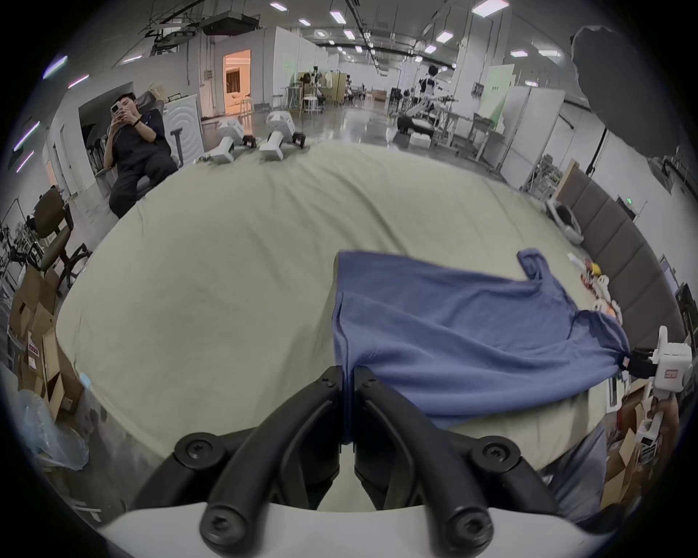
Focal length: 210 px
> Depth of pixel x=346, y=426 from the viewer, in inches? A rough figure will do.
3 in.
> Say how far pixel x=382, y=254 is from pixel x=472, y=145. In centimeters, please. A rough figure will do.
520 cm.
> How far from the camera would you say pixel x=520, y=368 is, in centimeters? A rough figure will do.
22 cm.
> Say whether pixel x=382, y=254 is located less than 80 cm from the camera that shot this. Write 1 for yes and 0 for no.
1
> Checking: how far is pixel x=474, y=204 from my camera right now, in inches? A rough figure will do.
23 in.
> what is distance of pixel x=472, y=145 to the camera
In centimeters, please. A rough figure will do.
352 cm.
